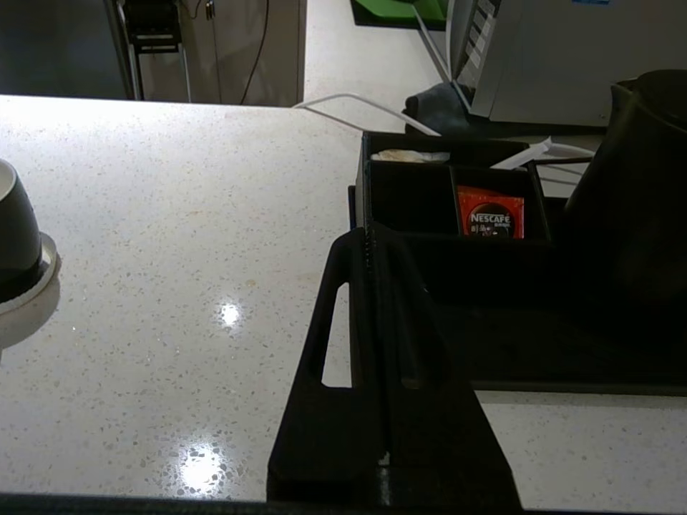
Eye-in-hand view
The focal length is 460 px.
Q1. How far into the scene is the red packet at pixel (491, 212), counting from the camera?
A1. 419 mm

Q2. How far is the point at (220, 109) from me, looking through this camera?
A2. 636 mm

Q3. Between the point at (534, 433) and the point at (473, 231), what's closest to the camera?
A3. The point at (534, 433)

